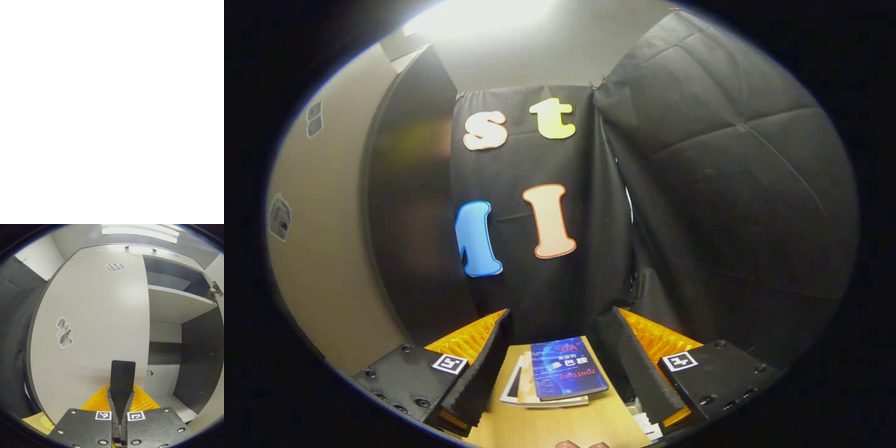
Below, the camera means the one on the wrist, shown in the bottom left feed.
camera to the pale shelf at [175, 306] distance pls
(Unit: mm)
248 millimetres

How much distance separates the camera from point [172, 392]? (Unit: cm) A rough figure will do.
38 centimetres

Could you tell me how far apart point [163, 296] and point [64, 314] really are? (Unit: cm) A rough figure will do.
23 centimetres

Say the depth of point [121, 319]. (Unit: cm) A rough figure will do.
16 centimetres

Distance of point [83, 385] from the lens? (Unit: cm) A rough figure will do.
15 centimetres

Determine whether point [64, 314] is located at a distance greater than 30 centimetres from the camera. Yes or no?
no

